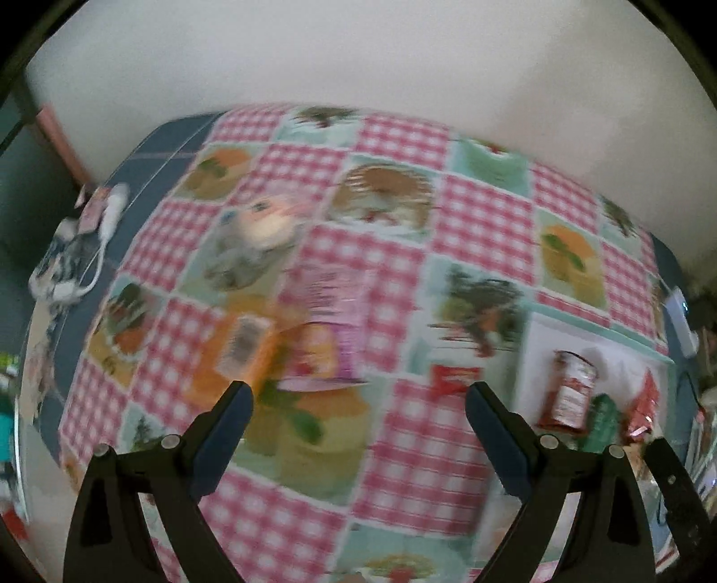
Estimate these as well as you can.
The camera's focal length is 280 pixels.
From the viewpoint of this photo, pixel 364,280 is 25.1 centimeters away.
Behind pixel 371,509, at a greater camera distance, sits pixel 496,296, by 6.7 centimeters.
Pixel 531,324 is at a depth of 22.5 centimeters.
By my estimate, pixel 579,302 is 23.6 centimeters from the camera.
The depth of pixel 321,254 is 26.2 centimeters.
The z-distance from the camera to pixel 263,349 is 18.5 centimeters.
